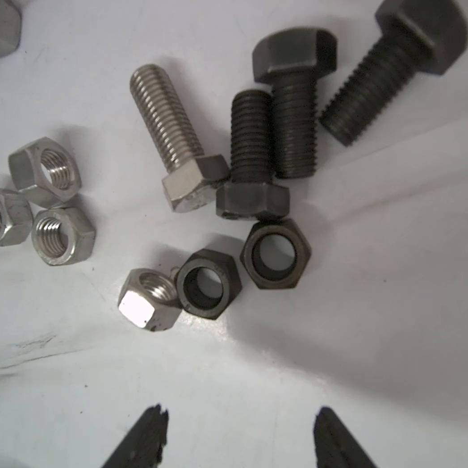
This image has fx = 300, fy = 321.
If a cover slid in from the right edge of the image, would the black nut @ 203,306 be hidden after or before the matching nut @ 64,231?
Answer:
before
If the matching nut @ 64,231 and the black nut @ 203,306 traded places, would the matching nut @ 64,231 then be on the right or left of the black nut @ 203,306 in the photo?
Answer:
right
